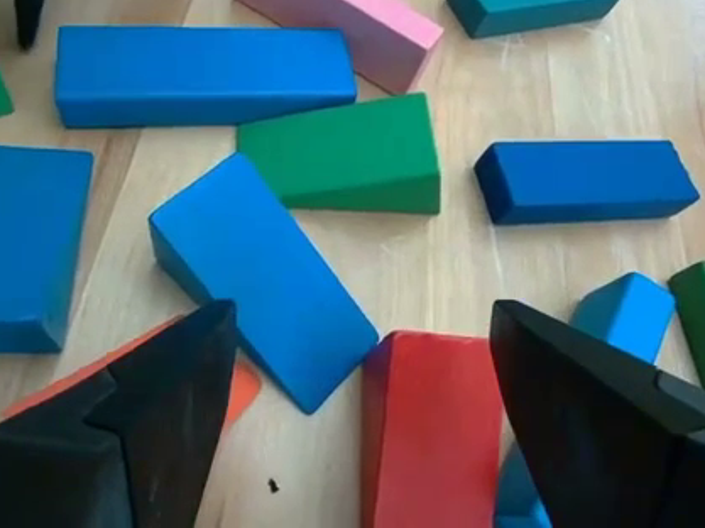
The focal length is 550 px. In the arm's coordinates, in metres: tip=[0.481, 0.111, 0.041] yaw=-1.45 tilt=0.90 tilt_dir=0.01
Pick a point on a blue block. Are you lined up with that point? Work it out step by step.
Blue block: at (259, 278)
Going straight down, the gripper lands at: (334, 369)
Error right in the image ~ -0.021 m
Error up in the image ~ 0.018 m
Image right, in the arm's axes = (cos(yaw), sin(yaw)) = (cos(-1.45), sin(-1.45)) = (0.121, -0.993)
Image up, in the arm's axes = (-sin(yaw), cos(yaw)) = (0.993, 0.121)
Move = error right * image right + error up * image up = -0.021 * (0.121, -0.993) + 0.018 * (0.993, 0.121) = (0.015, 0.023) m
Target = tip + move = (0.481, 0.111) + (0.015, 0.023) = (0.496, 0.134) m
Distance to move = sqrt(0.015**2 + 0.023**2) = 0.027 m
Lined up (within 0.02 m)? 0.027 >= 0.02, so no
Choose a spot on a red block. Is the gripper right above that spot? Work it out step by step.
Red block: at (426, 425)
Going straight down, the gripper lands at: (334, 369)
Error right in the image ~ 0.019 m
Error up in the image ~ -0.016 m
Image right, in the arm's axes = (cos(yaw), sin(yaw)) = (cos(-1.45), sin(-1.45)) = (0.121, -0.993)
Image up, in the arm's axes = (-sin(yaw), cos(yaw)) = (0.993, 0.121)
Move = error right * image right + error up * image up = 0.019 * (0.121, -0.993) + (-0.016) * (0.993, 0.121) = (-0.014, -0.021) m
Target = tip + move = (0.481, 0.111) + (-0.014, -0.021) = (0.467, 0.090) m
Distance to move = sqrt((-0.014)**2 + (-0.021)**2) = 0.025 m
Lined up (within 0.02 m)? 0.025 >= 0.02, so no
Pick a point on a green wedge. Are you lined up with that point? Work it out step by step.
Green wedge: at (344, 156)
Going straight down, the gripper lands at: (334, 369)
Error right in the image ~ 0.002 m
Error up in the image ~ 0.059 m
Image right, in the arm's axes = (cos(yaw), sin(yaw)) = (cos(-1.45), sin(-1.45)) = (0.121, -0.993)
Image up, in the arm's axes = (-sin(yaw), cos(yaw)) = (0.993, 0.121)
Move = error right * image right + error up * image up = 0.002 * (0.121, -0.993) + 0.059 * (0.993, 0.121) = (0.059, 0.005) m
Target = tip + move = (0.481, 0.111) + (0.059, 0.005) = (0.540, 0.116) m
Distance to move = sqrt(0.059**2 + 0.005**2) = 0.059 m
Lined up (within 0.02 m)? 0.059 >= 0.02, so no
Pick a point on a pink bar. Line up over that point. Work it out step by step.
Pink bar: at (337, 7)
Going straight down, the gripper lands at: (334, 369)
Error right in the image ~ -0.001 m
Error up in the image ~ 0.112 m
Image right, in the arm's axes = (cos(yaw), sin(yaw)) = (cos(-1.45), sin(-1.45)) = (0.121, -0.993)
Image up, in the arm's axes = (-sin(yaw), cos(yaw)) = (0.993, 0.121)
Move = error right * image right + error up * image up = -0.001 * (0.121, -0.993) + 0.112 * (0.993, 0.121) = (0.111, 0.015) m
Target = tip + move = (0.481, 0.111) + (0.111, 0.015) = (0.592, 0.126) m
Distance to move = sqrt(0.111**2 + 0.015**2) = 0.112 m
Lined up before moving (within 0.02 m)? 0.112 >= 0.02, so no
